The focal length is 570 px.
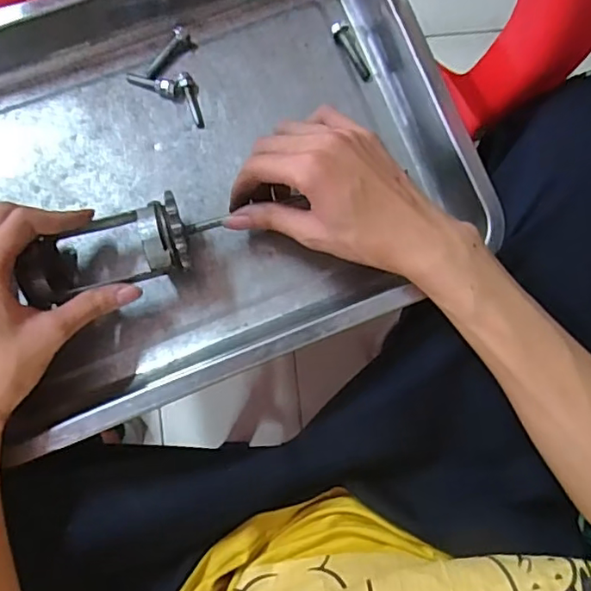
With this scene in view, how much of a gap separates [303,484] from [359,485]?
4.3 cm

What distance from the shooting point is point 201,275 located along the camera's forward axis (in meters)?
0.418

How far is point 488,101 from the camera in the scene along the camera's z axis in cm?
40.8

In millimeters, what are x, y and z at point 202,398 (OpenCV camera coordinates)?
(-134, 147, 812)

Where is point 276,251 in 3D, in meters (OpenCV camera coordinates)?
(-0.014, -0.032, 0.422)

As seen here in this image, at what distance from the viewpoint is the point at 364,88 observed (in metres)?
0.439

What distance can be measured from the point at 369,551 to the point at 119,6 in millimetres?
449

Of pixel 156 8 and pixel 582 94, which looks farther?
pixel 156 8

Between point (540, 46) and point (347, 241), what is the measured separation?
0.561 ft

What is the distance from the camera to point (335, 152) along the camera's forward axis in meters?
0.341

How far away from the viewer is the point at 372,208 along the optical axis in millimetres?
346

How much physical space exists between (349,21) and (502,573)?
40.9cm

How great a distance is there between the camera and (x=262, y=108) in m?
0.433

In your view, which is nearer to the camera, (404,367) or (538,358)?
(538,358)

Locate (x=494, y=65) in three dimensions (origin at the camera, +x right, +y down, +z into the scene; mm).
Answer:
(136, -157, 389)

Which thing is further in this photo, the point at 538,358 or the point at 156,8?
the point at 156,8

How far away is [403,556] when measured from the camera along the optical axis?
0.410m

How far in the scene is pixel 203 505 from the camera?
41.7 centimetres

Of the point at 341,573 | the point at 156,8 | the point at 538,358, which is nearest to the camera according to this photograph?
the point at 538,358

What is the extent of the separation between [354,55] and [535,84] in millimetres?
136

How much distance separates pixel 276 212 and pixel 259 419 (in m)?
0.501

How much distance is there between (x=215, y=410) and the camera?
814 mm

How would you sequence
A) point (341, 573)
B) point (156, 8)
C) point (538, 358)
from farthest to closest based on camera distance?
point (156, 8), point (341, 573), point (538, 358)
